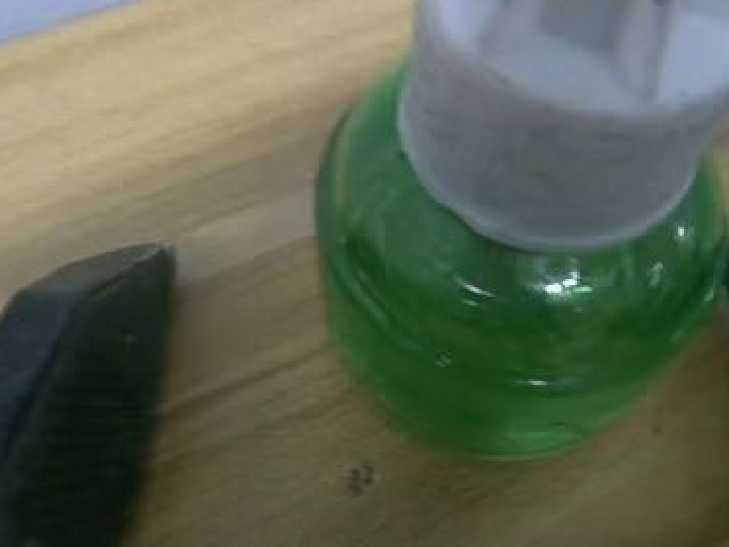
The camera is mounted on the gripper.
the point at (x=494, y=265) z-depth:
6.8cm
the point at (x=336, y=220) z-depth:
7.4cm
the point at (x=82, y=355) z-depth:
7.1cm
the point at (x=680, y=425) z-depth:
9.7cm
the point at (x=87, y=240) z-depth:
10.9cm
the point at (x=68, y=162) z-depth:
11.4cm
